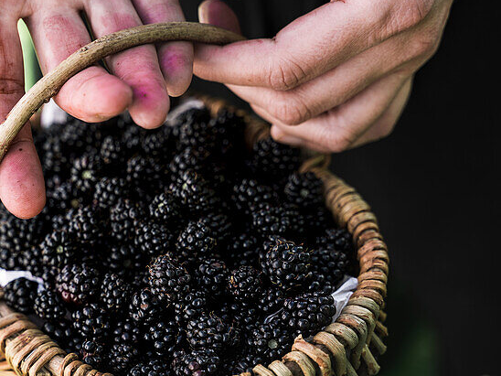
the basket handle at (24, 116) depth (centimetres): 31.8
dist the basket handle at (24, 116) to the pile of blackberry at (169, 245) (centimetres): 8.4
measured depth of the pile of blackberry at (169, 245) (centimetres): 36.6
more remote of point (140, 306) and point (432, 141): point (432, 141)
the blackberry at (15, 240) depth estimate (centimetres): 37.7
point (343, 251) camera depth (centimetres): 37.1
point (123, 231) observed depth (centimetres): 37.3
